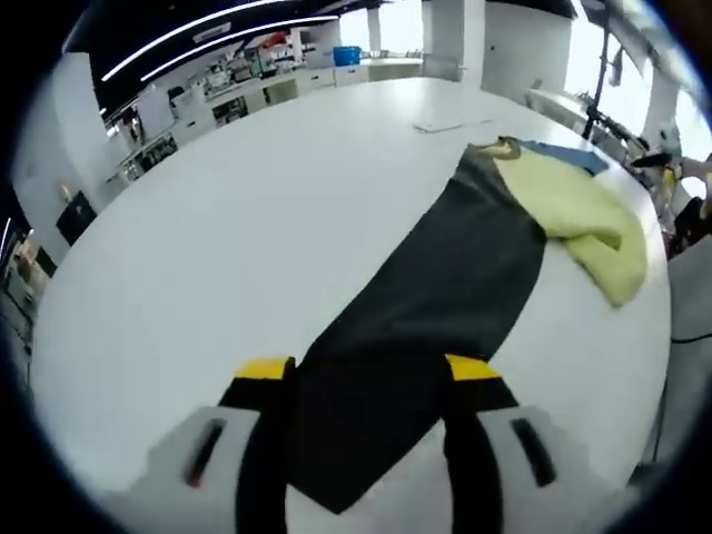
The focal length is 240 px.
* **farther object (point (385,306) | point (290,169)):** Point (290,169).
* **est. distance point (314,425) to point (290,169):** 322 mm.
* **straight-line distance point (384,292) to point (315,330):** 60 mm.
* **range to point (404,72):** 2204 mm.
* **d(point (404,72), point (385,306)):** 3154 mm.
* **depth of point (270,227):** 241 mm.
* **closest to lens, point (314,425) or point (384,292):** Point (314,425).
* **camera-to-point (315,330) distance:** 167 mm.
